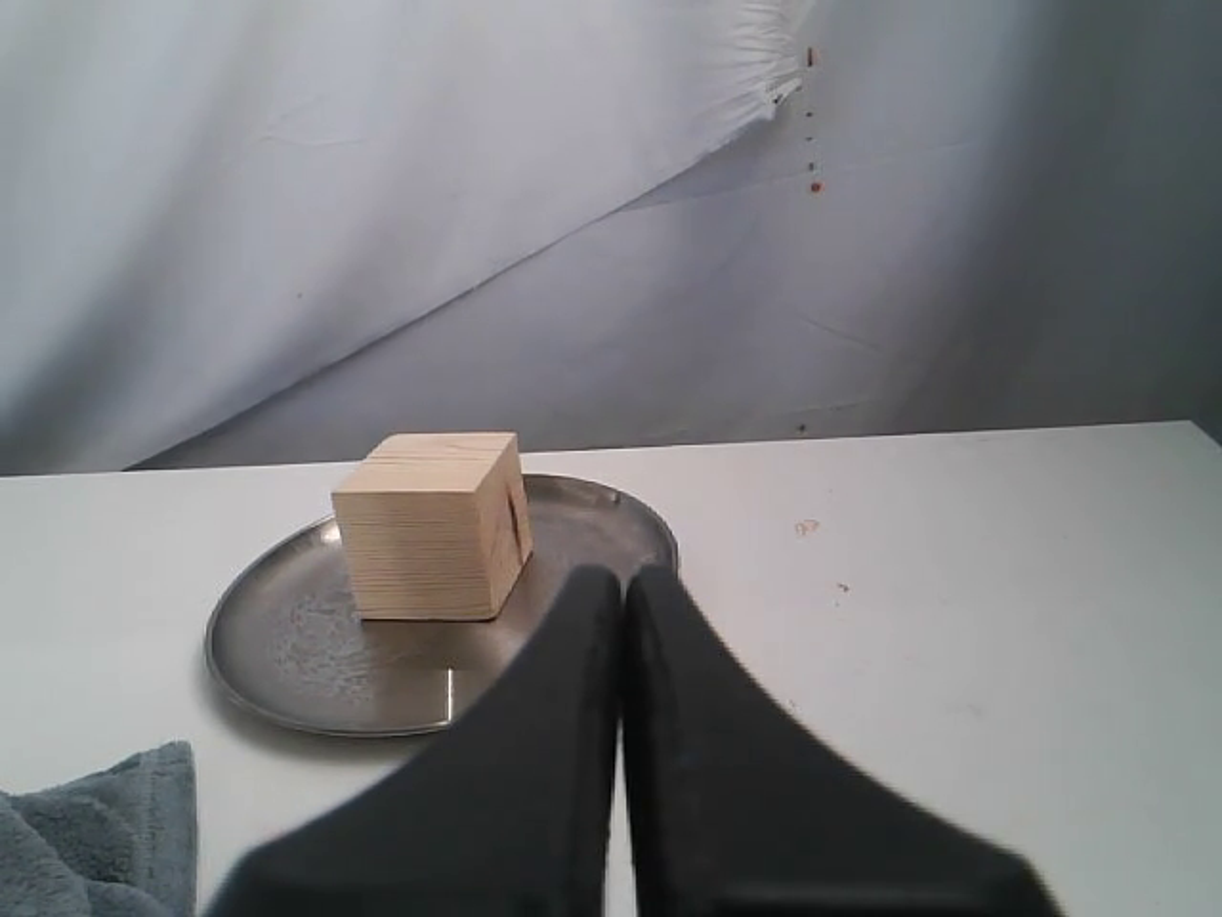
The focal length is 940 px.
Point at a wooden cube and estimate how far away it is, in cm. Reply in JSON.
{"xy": [434, 526], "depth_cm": 49.1}
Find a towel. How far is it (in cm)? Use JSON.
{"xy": [94, 839], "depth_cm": 32.8}
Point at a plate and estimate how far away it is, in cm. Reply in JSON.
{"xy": [287, 639], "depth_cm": 51.2}
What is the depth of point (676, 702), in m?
0.082
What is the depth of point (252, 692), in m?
0.464
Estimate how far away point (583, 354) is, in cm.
95.5
